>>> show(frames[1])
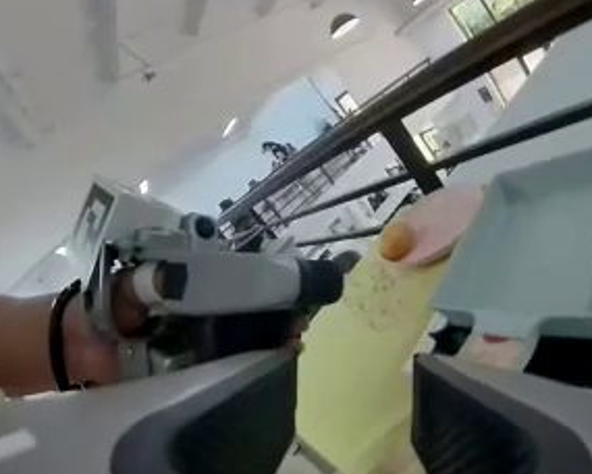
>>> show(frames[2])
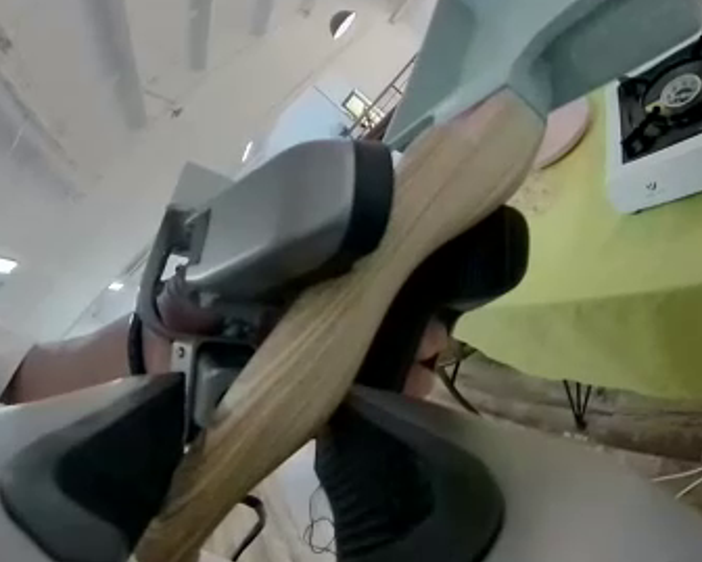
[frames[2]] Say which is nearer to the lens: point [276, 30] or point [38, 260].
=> Looks like point [38, 260].
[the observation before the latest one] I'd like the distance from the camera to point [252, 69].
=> It's roughly 5.30 meters from the lens.
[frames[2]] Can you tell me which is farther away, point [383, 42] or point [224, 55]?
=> Point [383, 42], I'd say.
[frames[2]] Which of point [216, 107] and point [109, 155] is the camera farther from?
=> My answer is point [216, 107].
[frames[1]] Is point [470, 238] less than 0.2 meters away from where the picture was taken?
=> No
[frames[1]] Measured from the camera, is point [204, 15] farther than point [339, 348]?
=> Yes
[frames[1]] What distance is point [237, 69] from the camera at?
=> 5.17 meters from the camera.
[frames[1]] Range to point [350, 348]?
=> It's 0.53 meters away.
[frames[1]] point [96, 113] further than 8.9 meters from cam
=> No
